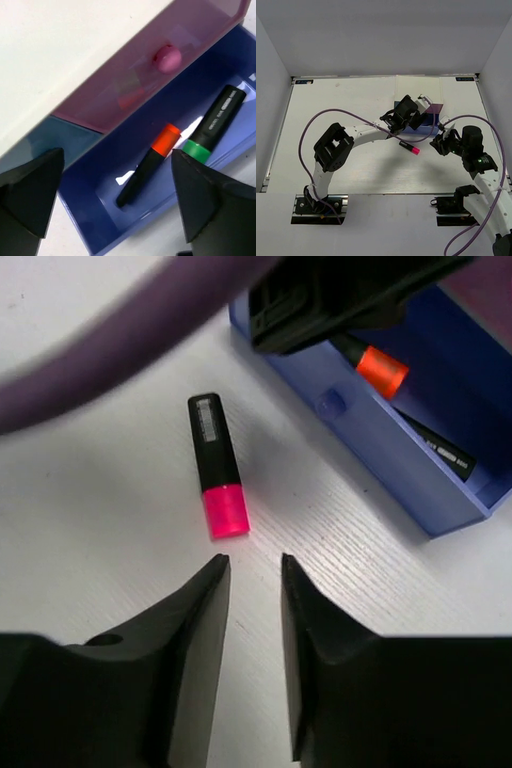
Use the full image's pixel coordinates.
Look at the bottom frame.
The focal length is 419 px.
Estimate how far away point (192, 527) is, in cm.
28.8
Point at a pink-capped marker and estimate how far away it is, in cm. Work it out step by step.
Location: (217, 480)
Opposite edges: (199, 469), (235, 462)
Apparent span = √((235 − 199)² + (469 − 462)²) = 37 px
True span ≈ 2.5 cm
Depth = focal length × true span ÷ apparent span = 419 × 2.5 ÷ 37 = 28.3 cm
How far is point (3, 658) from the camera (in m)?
0.033
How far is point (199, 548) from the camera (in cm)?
28.5
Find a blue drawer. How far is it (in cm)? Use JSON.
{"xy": [390, 459], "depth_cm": 26.4}
